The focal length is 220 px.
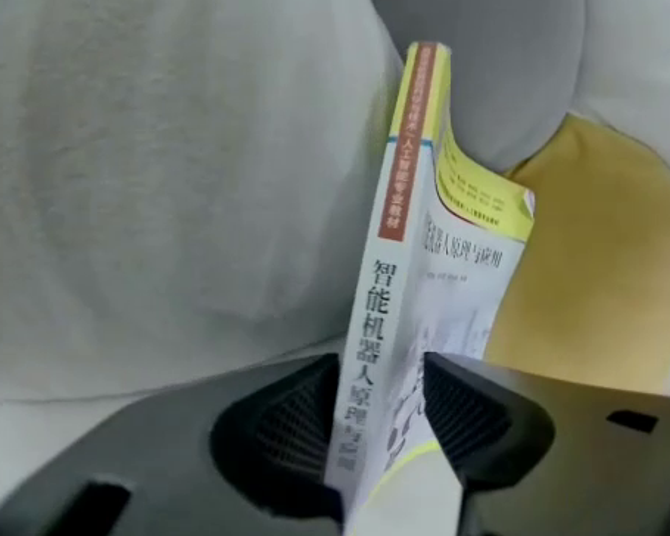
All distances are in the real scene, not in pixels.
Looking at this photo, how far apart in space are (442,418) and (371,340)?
0.053 metres

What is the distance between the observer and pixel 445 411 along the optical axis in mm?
79

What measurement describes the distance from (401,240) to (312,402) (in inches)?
2.63

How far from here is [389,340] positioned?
70 mm

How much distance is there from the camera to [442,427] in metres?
0.081

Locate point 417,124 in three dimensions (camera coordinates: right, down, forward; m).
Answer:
(0.026, -0.049, 0.063)

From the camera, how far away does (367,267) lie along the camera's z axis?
2.81 inches

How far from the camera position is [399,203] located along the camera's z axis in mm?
67

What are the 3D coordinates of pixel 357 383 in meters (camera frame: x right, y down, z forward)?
(0.008, 0.047, 0.085)

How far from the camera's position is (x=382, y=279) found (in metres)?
0.070

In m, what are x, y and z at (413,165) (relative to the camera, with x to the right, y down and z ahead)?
(0.024, -0.033, 0.065)

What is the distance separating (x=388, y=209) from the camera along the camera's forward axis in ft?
0.223

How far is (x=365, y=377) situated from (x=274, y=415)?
3.6 cm

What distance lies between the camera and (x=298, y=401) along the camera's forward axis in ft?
0.234

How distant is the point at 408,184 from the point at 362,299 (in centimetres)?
4.0

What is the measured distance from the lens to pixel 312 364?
8.4 centimetres

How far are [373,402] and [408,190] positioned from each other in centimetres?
7.4
